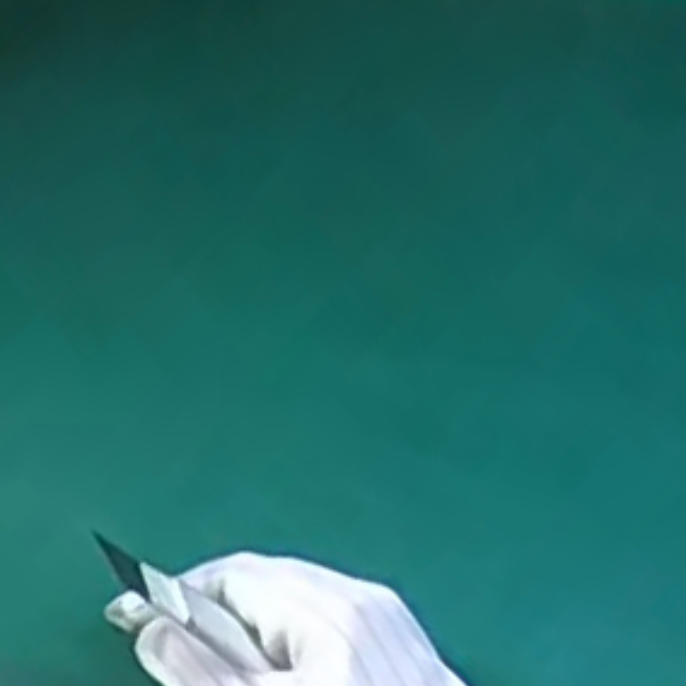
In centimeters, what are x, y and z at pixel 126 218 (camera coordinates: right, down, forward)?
(-10.2, -5.9, 63.5)

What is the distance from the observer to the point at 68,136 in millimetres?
653

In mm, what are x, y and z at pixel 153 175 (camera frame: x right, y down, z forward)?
(-90, -80, 641)

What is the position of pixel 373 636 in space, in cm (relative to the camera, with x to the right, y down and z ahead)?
(0.9, 9.2, 42.1)

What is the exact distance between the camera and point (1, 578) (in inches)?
20.97

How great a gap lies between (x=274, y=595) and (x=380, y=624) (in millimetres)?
35

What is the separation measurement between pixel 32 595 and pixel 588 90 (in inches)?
13.97

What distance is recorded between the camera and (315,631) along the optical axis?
419 mm

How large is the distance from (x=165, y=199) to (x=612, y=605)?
0.919 feet

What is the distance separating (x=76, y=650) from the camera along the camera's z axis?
504 mm

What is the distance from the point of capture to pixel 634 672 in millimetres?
517

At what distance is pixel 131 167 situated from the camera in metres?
0.64

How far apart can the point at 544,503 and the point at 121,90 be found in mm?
307

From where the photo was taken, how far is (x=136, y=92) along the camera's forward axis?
0.67 meters

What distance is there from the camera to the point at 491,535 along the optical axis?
538 millimetres

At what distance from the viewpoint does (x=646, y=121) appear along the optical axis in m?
0.63

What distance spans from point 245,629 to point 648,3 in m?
0.39

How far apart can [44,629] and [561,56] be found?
371 mm
